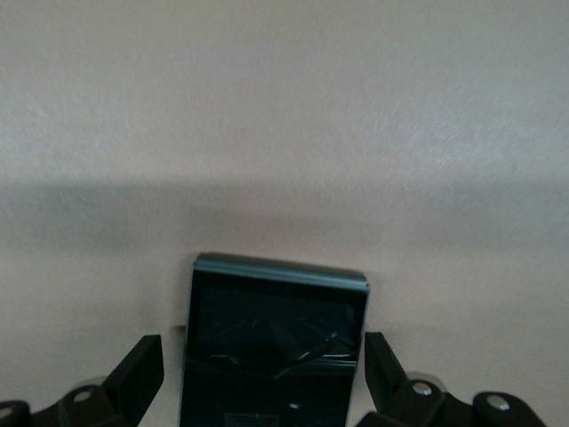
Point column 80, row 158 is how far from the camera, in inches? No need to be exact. 6 inches
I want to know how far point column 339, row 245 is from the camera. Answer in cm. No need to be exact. 15 centimeters
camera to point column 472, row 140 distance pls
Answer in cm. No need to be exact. 14 centimeters
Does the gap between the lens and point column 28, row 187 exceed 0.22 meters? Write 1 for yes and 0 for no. 0
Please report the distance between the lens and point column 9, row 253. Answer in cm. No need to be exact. 15 centimeters
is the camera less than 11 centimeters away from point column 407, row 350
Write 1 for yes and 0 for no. 0
